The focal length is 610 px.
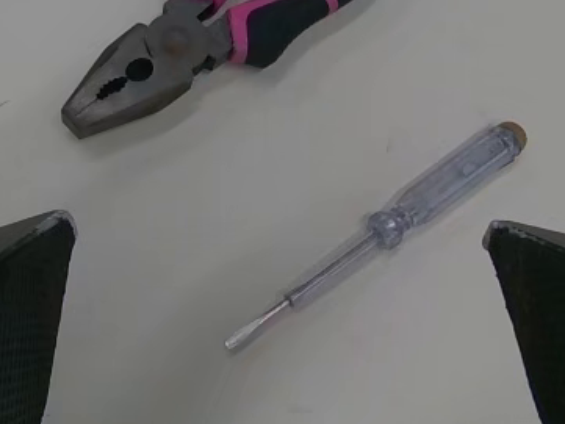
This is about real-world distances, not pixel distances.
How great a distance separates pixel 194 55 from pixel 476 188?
11.1 centimetres

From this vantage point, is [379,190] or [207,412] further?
[379,190]

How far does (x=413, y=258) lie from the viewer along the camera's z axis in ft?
0.689

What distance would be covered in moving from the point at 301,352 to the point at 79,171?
0.291ft

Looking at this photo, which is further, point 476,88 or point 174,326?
point 476,88

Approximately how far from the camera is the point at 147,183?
0.190 m

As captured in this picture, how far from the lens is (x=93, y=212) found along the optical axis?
183mm

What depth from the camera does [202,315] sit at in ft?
0.609

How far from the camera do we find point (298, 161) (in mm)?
206

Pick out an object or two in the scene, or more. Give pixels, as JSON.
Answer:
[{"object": "clear-handled screwdriver", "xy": [395, 229]}]

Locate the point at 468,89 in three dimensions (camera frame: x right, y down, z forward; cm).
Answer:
(7.0, -4.6, 23.3)

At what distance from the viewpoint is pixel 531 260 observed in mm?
92

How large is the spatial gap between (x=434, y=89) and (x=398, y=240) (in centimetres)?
6.1

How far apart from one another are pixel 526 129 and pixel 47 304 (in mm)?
201

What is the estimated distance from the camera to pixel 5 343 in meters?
0.070

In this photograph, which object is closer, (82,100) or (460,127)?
(82,100)

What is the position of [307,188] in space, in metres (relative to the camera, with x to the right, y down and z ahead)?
(0.008, -0.008, 0.205)

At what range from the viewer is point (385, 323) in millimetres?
201
